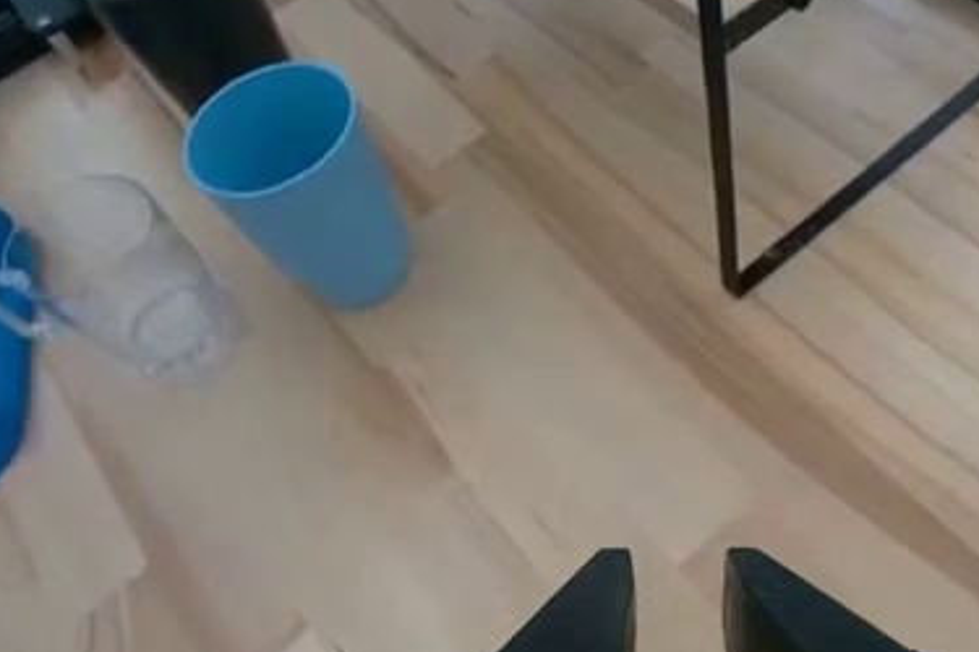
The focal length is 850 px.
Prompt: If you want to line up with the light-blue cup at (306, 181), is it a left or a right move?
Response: Left.

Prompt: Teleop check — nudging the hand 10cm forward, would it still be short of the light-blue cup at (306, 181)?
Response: Yes.

